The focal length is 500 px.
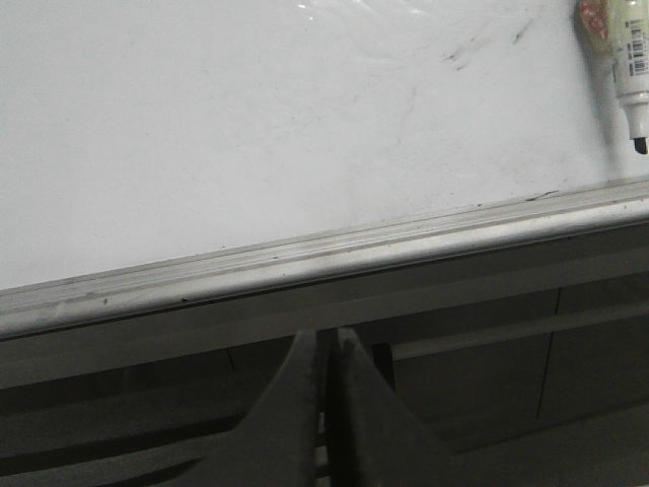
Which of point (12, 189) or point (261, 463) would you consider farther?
point (12, 189)

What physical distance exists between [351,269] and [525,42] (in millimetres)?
131

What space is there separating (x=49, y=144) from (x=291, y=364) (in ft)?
0.606

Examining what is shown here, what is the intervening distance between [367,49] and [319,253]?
95mm

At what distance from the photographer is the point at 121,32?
224mm

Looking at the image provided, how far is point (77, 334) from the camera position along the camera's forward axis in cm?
21.4

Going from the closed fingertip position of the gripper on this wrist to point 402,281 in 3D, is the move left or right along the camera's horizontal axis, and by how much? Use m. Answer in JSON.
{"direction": "right", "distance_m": 0.034}

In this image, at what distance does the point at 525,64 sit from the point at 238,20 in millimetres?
132

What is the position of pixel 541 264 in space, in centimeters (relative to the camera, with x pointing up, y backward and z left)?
(-1.8, -22.1, -9.5)

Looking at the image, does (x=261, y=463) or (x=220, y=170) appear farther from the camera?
(x=220, y=170)

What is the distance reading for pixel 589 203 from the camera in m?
0.225

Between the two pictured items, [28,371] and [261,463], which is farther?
[28,371]

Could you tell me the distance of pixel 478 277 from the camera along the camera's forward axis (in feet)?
0.722

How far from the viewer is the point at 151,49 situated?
22.5 centimetres

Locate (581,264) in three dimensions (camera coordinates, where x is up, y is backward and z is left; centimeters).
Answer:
(-1.8, -22.2, -11.3)

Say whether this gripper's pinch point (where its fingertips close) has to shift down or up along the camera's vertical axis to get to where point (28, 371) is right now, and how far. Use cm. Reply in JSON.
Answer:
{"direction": "down", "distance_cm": 3.1}

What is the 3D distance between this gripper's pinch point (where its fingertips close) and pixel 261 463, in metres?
0.053

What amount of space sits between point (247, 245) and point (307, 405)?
0.484ft

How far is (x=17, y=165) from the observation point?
22.2cm

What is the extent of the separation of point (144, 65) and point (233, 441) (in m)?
0.197

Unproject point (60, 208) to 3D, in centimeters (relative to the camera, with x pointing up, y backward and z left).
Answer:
(0.7, -22.2, 11.7)

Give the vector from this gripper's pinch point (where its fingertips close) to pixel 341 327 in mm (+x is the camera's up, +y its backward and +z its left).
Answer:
(-12, -101, -7)

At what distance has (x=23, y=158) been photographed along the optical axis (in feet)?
0.730

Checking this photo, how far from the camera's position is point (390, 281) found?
0.219 m

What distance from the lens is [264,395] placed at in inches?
3.26
